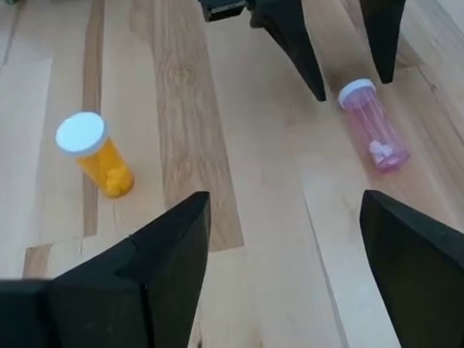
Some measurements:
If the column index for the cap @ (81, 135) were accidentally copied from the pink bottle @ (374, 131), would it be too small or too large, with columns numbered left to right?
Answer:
too large
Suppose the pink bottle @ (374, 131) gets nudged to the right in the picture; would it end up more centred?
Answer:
no
